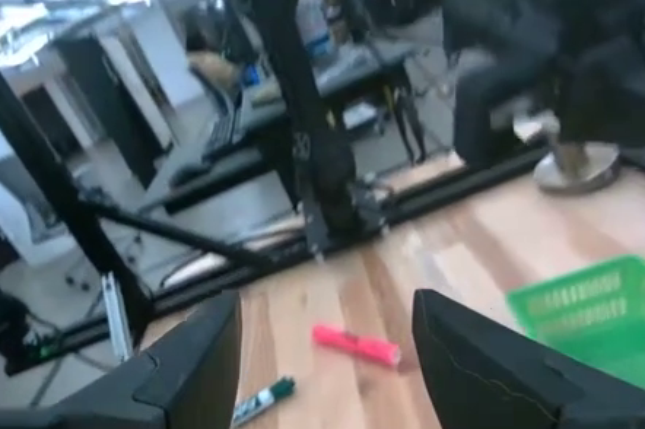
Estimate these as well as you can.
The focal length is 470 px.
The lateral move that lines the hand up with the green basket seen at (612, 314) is 27.4 cm right.
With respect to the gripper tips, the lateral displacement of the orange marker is 8.6 cm right.
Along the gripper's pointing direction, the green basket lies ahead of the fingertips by 25.7 cm.
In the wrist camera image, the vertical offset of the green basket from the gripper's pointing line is 16.0 cm down.
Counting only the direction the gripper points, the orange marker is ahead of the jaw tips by 31.6 cm.
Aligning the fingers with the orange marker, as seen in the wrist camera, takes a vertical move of 23.9 cm down.
